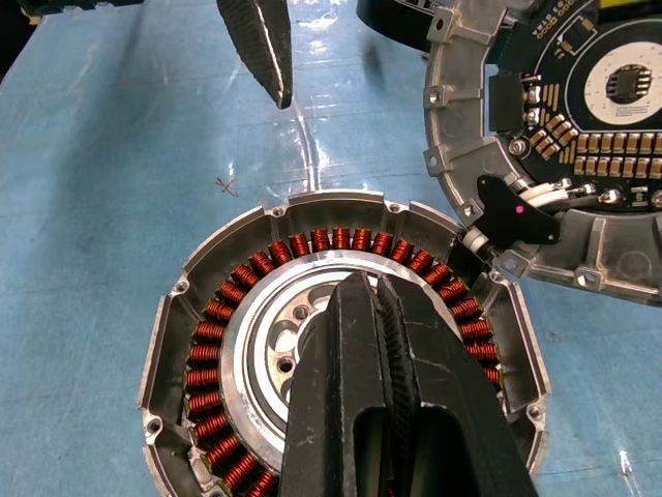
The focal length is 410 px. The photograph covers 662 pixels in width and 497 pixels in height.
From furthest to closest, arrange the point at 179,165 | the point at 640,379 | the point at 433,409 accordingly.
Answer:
1. the point at 179,165
2. the point at 640,379
3. the point at 433,409

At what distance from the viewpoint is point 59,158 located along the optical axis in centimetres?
16.8

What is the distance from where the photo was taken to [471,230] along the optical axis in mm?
107

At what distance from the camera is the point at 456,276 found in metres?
0.114

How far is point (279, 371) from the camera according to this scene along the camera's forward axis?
0.104 m

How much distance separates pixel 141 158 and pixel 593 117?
0.506 ft

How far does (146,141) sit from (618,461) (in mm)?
194

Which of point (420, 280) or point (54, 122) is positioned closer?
point (420, 280)

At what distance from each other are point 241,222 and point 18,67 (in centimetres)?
18.3

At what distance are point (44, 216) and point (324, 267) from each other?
11.2 cm

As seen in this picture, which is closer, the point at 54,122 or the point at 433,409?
the point at 433,409

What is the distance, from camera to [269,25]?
0.098 m

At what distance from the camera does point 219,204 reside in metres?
0.152

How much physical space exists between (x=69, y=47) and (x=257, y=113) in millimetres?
121

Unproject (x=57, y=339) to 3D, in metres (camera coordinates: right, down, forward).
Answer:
(-0.083, 0.027, 0.125)

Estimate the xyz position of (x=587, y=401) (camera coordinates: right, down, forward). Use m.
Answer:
(0.074, 0.042, 0.114)

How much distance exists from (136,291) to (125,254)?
0.051 feet

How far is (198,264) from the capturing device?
0.113 m

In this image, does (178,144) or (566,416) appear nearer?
(566,416)

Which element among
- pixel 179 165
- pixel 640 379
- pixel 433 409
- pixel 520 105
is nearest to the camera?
pixel 433 409

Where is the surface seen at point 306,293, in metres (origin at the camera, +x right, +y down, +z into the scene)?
(-0.005, 0.011, 0.112)

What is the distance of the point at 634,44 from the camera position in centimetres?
7.9

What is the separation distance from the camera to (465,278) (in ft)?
0.371
